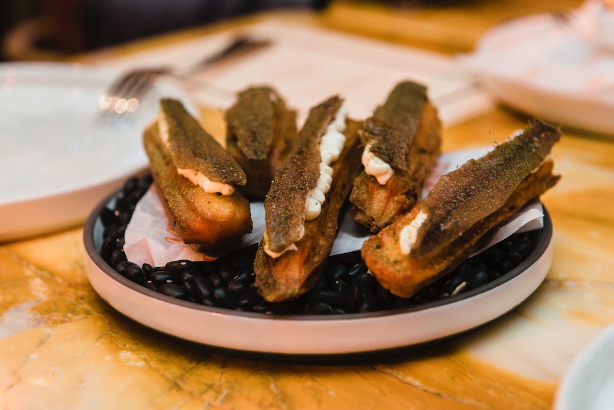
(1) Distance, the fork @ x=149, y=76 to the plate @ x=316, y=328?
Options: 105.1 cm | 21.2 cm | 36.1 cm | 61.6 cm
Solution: 36.1 cm
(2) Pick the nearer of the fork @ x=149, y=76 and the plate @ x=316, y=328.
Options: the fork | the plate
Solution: the plate
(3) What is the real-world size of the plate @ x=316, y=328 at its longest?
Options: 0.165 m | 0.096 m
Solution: 0.165 m
